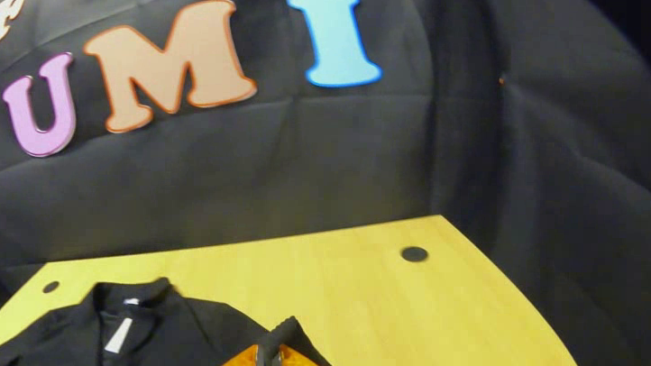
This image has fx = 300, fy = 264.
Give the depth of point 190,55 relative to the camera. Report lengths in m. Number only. 0.558
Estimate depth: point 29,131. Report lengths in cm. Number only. 50.3
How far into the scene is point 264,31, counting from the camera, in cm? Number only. 57.5
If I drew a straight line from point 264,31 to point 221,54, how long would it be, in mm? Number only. 112
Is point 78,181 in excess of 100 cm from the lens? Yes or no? No.
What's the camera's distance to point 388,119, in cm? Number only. 67.3
